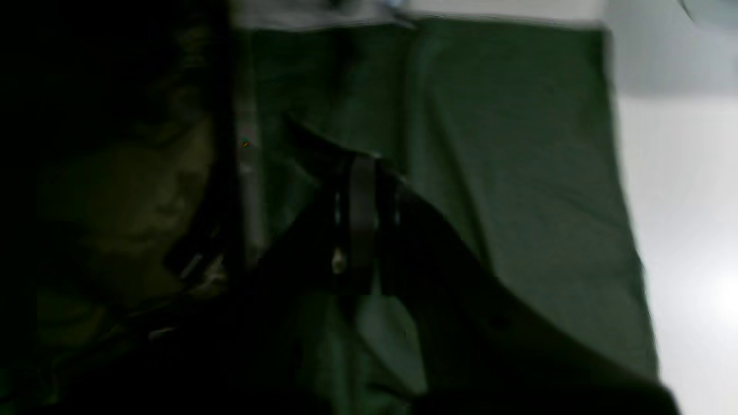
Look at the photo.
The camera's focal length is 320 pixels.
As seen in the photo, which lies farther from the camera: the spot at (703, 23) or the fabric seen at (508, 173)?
the spot at (703, 23)
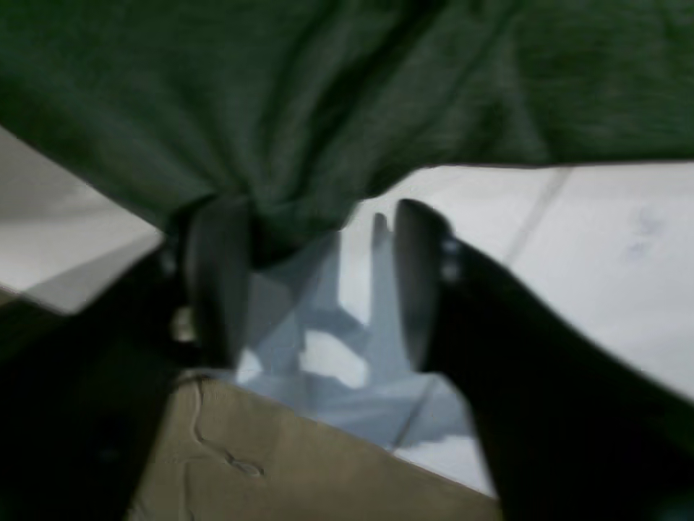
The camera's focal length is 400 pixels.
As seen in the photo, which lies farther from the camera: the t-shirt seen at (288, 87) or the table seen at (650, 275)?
the table
